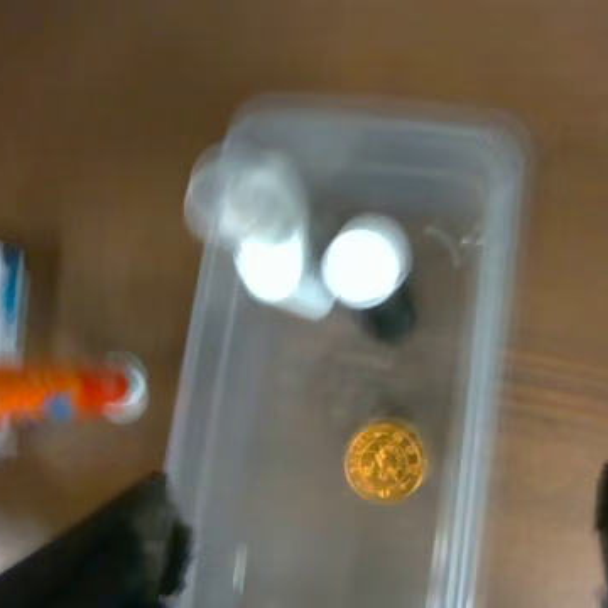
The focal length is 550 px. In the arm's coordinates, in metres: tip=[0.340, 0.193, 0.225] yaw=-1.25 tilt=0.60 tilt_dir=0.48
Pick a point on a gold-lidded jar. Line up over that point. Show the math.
Gold-lidded jar: at (385, 450)
Going straight down, the gripper lands at: (404, 431)
Gap right in the picture ≈ -0.009 m
Gap up in the picture ≈ -0.009 m
Picture right, in the arm's axes = (cos(yaw), sin(yaw)) = (cos(-1.25), sin(-1.25)) = (0.315, -0.949)
Picture up, in the arm's axes = (-sin(yaw), cos(yaw)) = (0.949, 0.315)
Move = gap right * picture right + gap up * picture up = -0.009 * (0.315, -0.949) + (-0.009) * (0.949, 0.315) = (-0.011, 0.006) m
New position = tip + move = (0.340, 0.193) + (-0.011, 0.006) = (0.329, 0.199) m
Length of the move = sqrt((-0.011)^2 + 0.006^2) = 0.013 m
Lined up to begin with (within 0.02 m)? 0.013 < 0.02, so yes
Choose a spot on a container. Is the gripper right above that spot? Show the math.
Container: at (291, 379)
Going straight down, the gripper lands at: (404, 431)
Gap right in the picture ≈ -0.072 m
Gap up in the picture ≈ 0.026 m
Picture right, in the arm's axes = (cos(yaw), sin(yaw)) = (cos(-1.25), sin(-1.25)) = (0.315, -0.949)
Picture up, in the arm's axes = (-sin(yaw), cos(yaw)) = (0.949, 0.315)
Move = gap right * picture right + gap up * picture up = -0.072 * (0.315, -0.949) + 0.026 * (0.949, 0.315) = (0.002, 0.077) m
New position = tip + move = (0.340, 0.193) + (0.002, 0.077) = (0.342, 0.270) m
Length of the move = sqrt(0.002^2 + 0.077^2) = 0.077 m
Lined up (within 0.02 m)? 0.077 >= 0.02, so no
